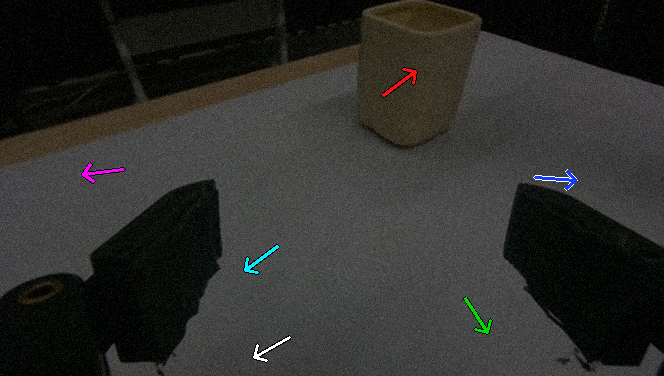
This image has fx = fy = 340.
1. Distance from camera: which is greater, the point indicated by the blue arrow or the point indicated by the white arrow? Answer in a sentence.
The point indicated by the blue arrow is more distant.
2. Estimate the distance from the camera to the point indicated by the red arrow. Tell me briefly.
Somewhere near 0.276 metres.
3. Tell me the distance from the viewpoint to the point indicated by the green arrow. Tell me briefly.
Roughly 0.199 metres from the viewpoint.
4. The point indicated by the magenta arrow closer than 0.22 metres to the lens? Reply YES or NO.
NO
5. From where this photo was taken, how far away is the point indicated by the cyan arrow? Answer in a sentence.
The camera is 0.229 metres from the point indicated by the cyan arrow.
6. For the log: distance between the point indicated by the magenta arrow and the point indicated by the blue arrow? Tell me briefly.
approx 0.439 metres
